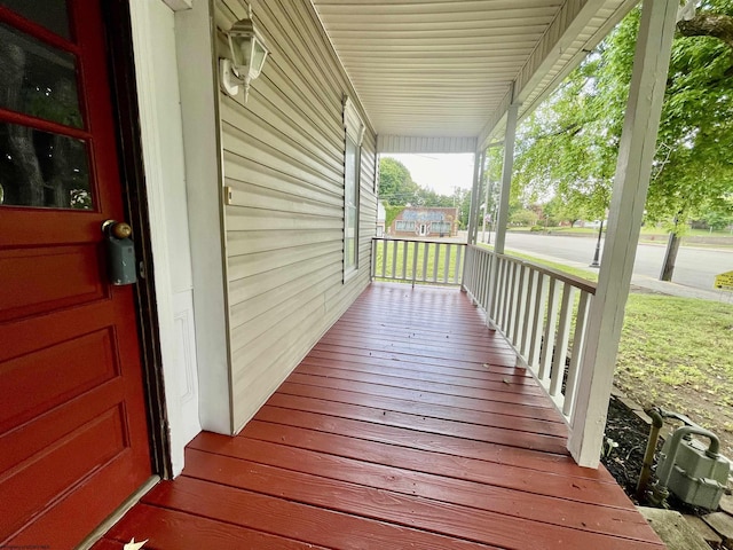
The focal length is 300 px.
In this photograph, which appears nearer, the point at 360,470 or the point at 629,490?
the point at 360,470

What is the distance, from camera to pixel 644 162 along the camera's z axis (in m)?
1.27

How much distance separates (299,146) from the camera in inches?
89.2

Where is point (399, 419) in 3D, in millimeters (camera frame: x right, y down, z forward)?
(196, 869, 1817)

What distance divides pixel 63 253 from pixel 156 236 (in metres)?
0.30

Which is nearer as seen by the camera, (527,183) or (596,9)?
(596,9)

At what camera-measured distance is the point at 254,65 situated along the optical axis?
135cm

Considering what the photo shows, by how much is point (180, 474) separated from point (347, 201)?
3.30 m

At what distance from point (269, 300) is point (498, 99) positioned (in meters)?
3.71

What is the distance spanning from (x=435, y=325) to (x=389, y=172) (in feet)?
71.8

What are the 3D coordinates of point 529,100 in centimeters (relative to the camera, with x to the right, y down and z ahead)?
(187, -200, 346)

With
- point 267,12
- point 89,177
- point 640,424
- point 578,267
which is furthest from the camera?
point 578,267

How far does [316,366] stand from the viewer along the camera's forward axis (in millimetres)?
2477

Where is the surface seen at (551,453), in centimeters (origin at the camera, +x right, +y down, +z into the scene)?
(97, 94, 159)

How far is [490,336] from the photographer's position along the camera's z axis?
331 cm

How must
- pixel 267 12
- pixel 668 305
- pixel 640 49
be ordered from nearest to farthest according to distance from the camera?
pixel 640 49, pixel 267 12, pixel 668 305

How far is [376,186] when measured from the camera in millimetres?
5941

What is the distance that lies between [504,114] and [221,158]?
3552mm

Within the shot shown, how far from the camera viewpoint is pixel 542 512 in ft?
4.09

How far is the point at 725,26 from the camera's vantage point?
2473mm

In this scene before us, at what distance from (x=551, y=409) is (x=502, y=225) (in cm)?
202

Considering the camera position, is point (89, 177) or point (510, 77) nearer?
point (89, 177)

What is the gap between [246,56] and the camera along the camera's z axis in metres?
1.30
